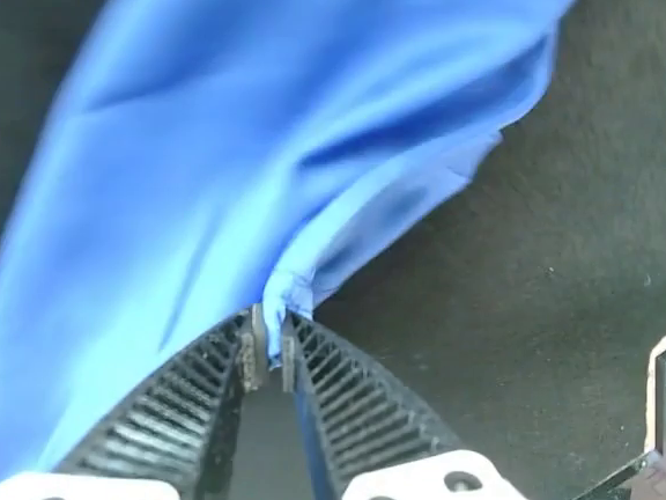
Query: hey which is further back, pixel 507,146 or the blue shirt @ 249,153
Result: Pixel 507,146 sits farther back.
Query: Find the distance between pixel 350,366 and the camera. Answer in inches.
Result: I'd say 4.4 inches.
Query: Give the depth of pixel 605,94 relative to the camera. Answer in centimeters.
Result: Looks like 22.2 centimeters.
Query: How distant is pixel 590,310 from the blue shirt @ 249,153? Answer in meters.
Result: Close to 0.169 meters.
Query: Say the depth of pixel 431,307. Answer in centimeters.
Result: Estimated at 24.3 centimeters.
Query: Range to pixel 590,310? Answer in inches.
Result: Its depth is about 9.6 inches.
